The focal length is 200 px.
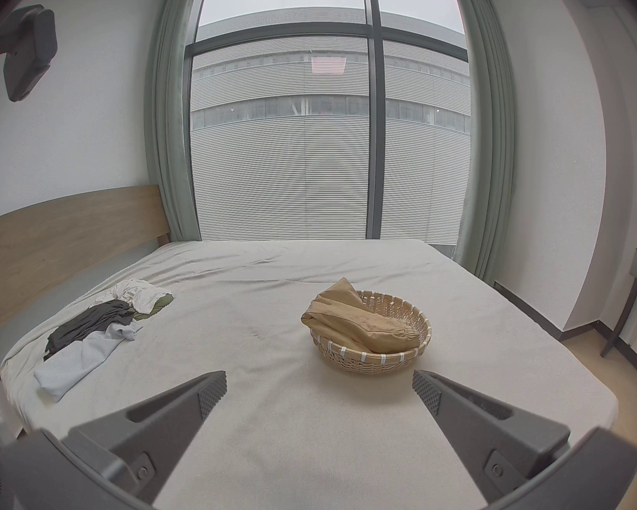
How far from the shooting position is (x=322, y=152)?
1372mm

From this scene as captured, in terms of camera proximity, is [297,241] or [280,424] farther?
[297,241]

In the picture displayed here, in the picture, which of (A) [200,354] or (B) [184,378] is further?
(A) [200,354]

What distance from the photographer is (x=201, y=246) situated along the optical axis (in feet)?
4.21

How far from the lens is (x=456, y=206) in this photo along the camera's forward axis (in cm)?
134.2

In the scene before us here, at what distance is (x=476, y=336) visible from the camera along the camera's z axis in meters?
0.43

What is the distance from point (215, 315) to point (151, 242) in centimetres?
121.3

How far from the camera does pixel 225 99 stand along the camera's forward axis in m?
1.24

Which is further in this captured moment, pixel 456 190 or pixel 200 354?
pixel 456 190

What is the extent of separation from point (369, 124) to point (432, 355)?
1.49 m

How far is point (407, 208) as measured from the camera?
137.8 cm

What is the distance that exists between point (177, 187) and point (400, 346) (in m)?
1.66

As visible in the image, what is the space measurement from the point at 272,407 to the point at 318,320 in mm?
182

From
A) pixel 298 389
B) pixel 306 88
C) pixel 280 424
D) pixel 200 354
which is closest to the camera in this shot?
pixel 280 424

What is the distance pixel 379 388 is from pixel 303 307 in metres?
0.34

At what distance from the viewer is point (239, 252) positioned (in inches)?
44.96

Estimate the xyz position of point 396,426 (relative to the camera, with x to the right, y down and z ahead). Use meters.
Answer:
(0.128, 0.276, 0.247)

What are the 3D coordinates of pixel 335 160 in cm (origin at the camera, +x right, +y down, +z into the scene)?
(12.2, -67.9, 138.9)

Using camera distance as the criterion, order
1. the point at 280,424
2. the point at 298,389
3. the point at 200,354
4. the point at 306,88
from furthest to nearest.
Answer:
the point at 306,88, the point at 200,354, the point at 298,389, the point at 280,424

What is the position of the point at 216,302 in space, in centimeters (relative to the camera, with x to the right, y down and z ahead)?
(-34.6, 15.7, 62.9)

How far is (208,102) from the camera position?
1246 mm

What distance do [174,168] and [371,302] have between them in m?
1.56

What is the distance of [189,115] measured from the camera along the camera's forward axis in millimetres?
1265
